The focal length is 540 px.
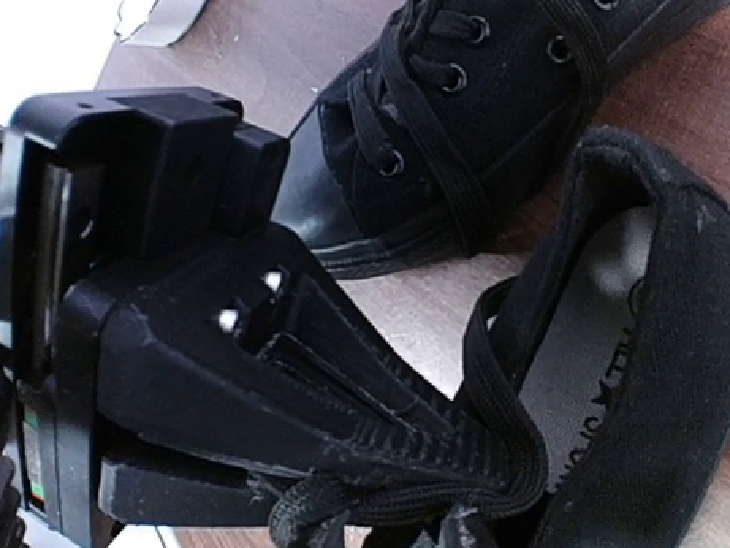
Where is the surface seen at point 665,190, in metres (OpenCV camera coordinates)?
(0.050, -0.013, 0.079)

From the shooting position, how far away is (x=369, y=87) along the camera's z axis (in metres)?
0.171

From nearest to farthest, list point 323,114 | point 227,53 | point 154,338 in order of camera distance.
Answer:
point 154,338, point 323,114, point 227,53

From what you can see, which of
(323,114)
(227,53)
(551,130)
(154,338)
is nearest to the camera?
(154,338)

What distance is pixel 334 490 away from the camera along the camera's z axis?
8.8cm

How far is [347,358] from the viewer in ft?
0.386

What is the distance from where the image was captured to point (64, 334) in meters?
0.079

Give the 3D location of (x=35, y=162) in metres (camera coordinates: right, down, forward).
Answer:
(-0.053, -0.017, 0.074)

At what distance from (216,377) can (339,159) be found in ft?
0.365

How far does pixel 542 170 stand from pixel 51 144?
0.138 m

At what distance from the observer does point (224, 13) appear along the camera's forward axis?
14.76 inches

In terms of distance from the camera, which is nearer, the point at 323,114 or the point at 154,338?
the point at 154,338

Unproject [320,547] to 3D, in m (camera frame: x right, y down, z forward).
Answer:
(-0.007, 0.043, 0.078)

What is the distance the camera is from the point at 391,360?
116 mm

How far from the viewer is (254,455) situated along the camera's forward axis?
0.279 ft

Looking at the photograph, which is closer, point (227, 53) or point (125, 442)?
point (125, 442)

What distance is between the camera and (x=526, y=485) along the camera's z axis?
105 mm

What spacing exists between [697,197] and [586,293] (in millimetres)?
55

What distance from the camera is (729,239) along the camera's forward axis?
8.9 centimetres

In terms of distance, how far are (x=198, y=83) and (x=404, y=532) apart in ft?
1.200

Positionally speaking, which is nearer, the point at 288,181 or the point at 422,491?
the point at 422,491

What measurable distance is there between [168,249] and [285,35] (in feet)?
0.813

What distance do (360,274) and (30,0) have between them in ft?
2.201
